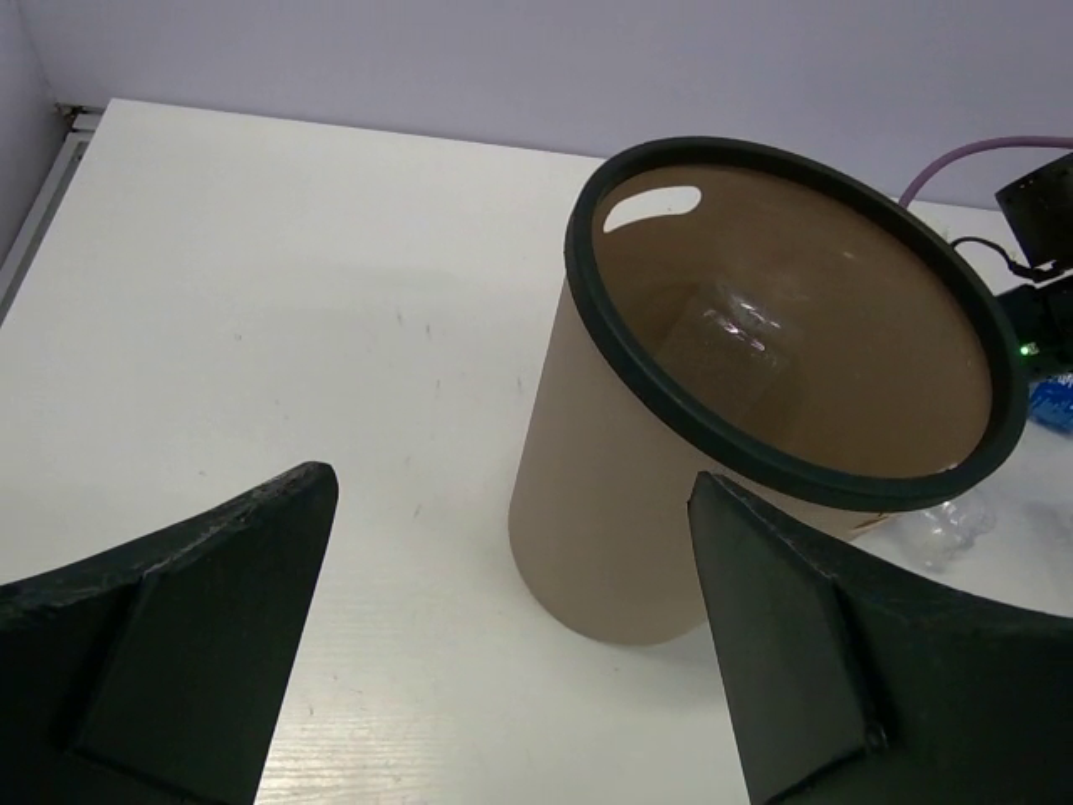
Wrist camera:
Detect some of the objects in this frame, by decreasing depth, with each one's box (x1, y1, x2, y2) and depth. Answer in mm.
clear plastic bag: [882, 488, 998, 574]; 513 mm
brown trash bin: [510, 138, 1028, 644]; 369 mm

